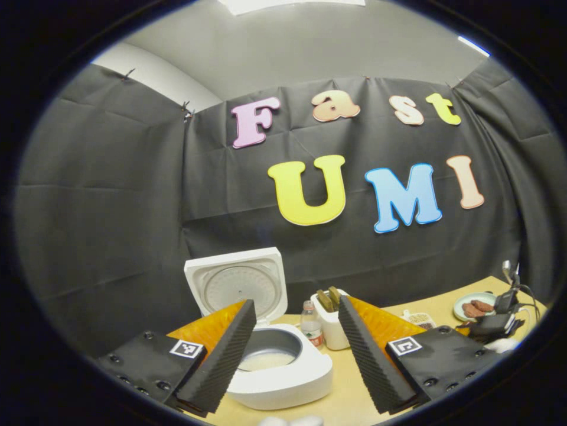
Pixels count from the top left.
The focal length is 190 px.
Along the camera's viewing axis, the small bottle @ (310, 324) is 490 mm out.
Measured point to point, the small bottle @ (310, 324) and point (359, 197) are 621 mm apart.
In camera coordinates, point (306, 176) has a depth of 859 mm.
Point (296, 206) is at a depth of 856 mm.
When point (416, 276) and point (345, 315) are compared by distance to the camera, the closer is point (345, 315).
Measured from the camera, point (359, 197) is 794 mm away.
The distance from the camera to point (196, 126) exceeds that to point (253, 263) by 575 mm.
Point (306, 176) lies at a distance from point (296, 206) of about 167 mm.
